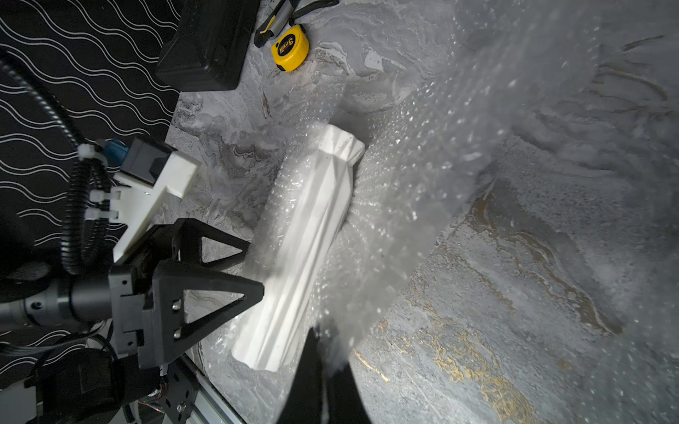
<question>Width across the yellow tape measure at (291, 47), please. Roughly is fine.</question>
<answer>6 centimeters</answer>
